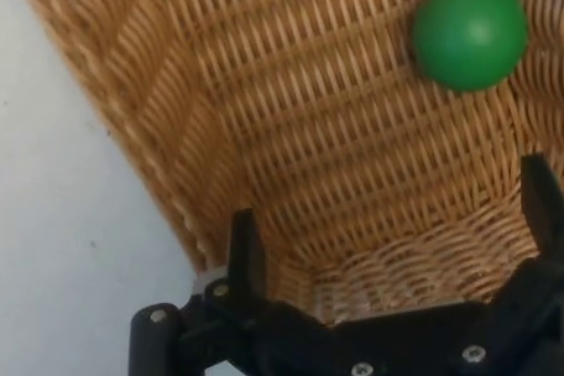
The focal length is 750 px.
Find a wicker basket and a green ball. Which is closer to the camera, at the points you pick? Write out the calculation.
Wicker basket: at (277, 102), depth ≈ 34.4 cm
Green ball: at (470, 32), depth ≈ 29.8 cm
Comparison: 29.8 < 34.4
Closer: green ball
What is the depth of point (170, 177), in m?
0.308
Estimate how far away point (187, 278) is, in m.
0.425
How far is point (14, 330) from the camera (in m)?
0.450
